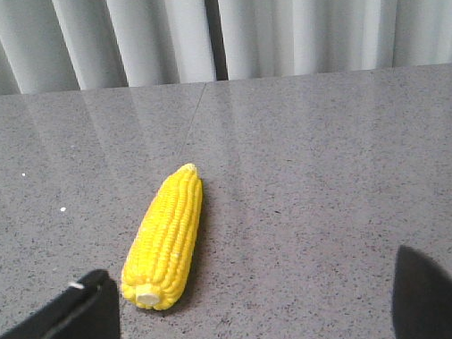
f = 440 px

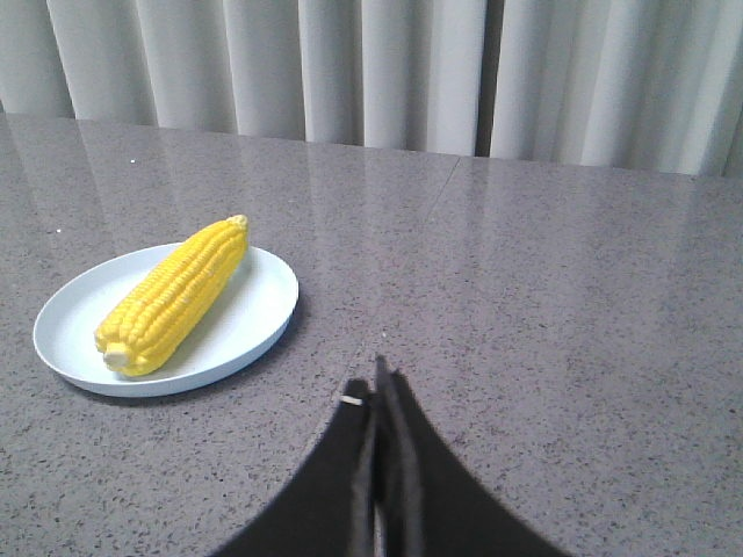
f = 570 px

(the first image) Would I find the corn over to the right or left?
left
